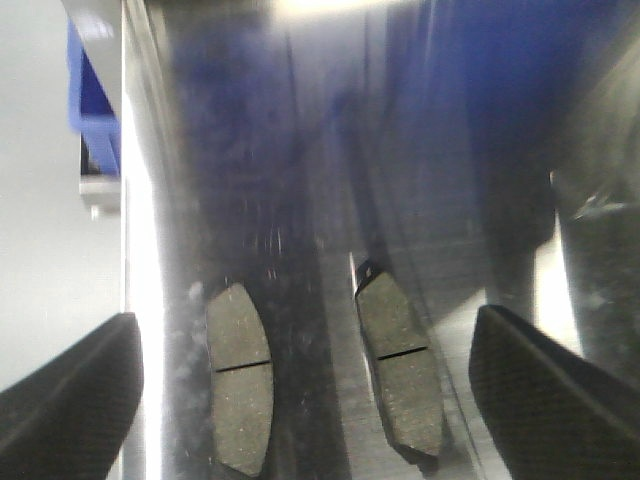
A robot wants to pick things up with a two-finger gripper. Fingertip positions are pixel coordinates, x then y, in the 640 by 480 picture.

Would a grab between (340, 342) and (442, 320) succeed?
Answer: Yes

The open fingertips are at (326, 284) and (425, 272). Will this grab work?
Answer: No

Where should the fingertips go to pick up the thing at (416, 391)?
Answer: [[351, 365], [448, 346]]

